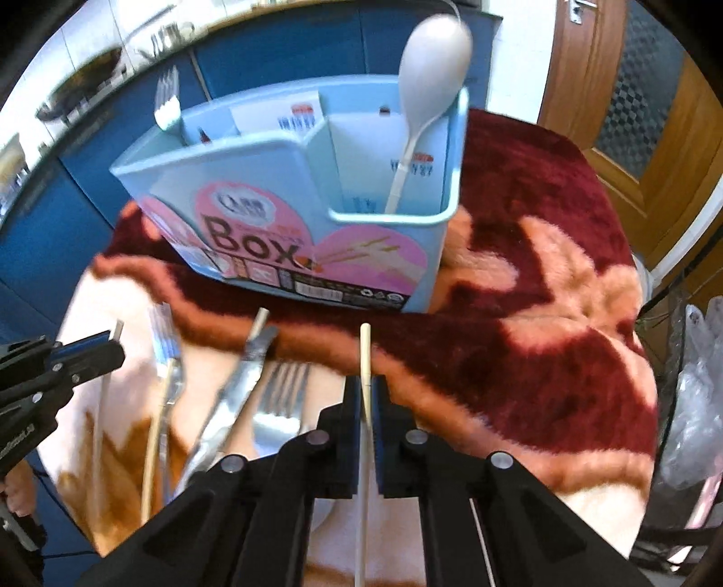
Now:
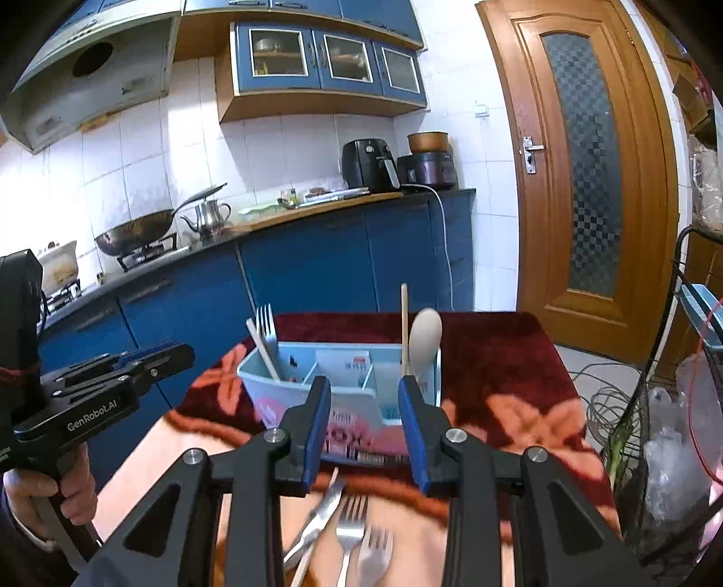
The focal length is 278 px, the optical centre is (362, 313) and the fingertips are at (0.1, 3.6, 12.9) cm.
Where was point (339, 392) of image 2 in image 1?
[232, 145]
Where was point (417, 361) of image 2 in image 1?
[414, 107]
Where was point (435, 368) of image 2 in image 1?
[452, 128]
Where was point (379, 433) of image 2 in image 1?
[326, 241]
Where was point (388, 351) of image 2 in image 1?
[356, 90]
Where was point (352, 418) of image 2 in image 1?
[267, 209]
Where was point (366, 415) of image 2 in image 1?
[291, 197]
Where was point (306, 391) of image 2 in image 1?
[180, 159]
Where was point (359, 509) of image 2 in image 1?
[292, 389]
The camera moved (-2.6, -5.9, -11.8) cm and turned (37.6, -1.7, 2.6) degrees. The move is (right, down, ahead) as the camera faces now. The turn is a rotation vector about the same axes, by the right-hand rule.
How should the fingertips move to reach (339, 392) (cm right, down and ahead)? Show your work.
Match in image 1: (232, 145)
Lens distortion: too large to triangulate
Depth by eye ≈ 21.0 cm
Right of the camera = (x − centre x) × depth / focal length = (339 − 362) × 21.0 / 278 = -1.7 cm
Down from the camera = (y − centre y) × depth / focal length = (392 − 313) × 21.0 / 278 = 6.0 cm
From the fingertips = (right, down, depth) − fingertips = (-1.7, 6.0, 21.0) − (0.1, 3.6, 12.9) = (-1.8, 2.4, 8.1) cm
Would closing now pinch that exact spot? no
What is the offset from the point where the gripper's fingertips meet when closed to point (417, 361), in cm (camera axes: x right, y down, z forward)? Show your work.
Match in image 1: (414, 107)
Lens distortion: too large to triangulate
Depth by eye ≈ 24.6 cm
Right of the camera = (x − centre x) × depth / focal length = (417 − 362) × 24.6 / 278 = 4.9 cm
Down from the camera = (y − centre y) × depth / focal length = (361 − 313) × 24.6 / 278 = 4.2 cm
From the fingertips = (right, down, depth) − fingertips = (4.9, 4.2, 24.6) − (0.1, 3.6, 12.9) = (4.8, 0.6, 11.7) cm
Would closing now pinch that exact spot? no
